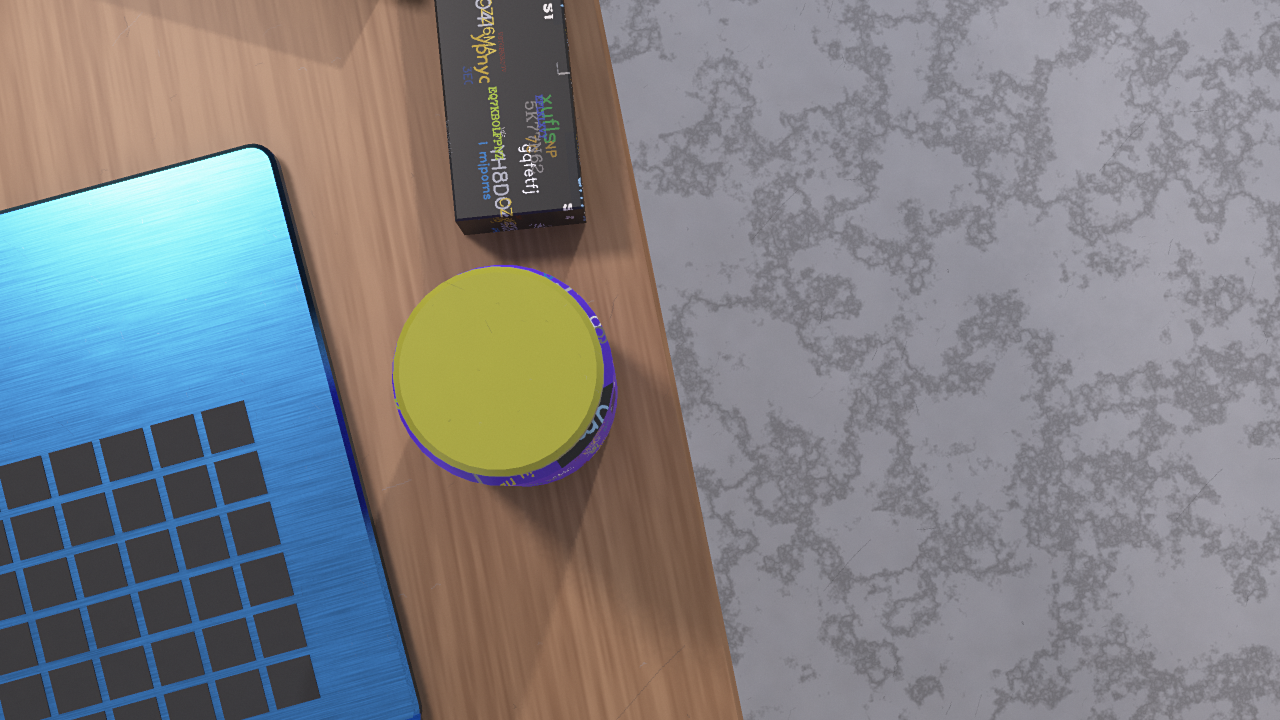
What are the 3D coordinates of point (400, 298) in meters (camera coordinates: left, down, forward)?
(0.089, -0.023, 0.682)

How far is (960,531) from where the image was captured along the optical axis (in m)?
1.489

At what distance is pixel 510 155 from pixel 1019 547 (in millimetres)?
939

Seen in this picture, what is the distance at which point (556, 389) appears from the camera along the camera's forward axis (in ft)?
1.781

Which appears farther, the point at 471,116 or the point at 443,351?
the point at 471,116

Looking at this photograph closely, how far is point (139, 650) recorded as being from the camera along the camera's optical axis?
0.660 metres

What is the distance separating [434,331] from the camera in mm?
544

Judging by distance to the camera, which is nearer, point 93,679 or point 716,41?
point 93,679

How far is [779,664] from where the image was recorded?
1482mm

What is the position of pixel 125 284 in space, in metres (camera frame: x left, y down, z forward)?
(0.188, -0.028, 0.670)

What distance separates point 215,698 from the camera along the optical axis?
65.9 cm

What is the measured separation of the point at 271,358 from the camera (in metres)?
0.668

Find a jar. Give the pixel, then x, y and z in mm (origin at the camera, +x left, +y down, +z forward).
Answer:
(505, 377), at (40, 5, 543)

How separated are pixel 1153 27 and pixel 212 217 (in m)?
1.052

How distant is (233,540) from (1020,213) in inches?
38.55

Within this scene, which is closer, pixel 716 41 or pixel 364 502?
pixel 364 502

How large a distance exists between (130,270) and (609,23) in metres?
0.898

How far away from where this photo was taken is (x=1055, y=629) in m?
1.484
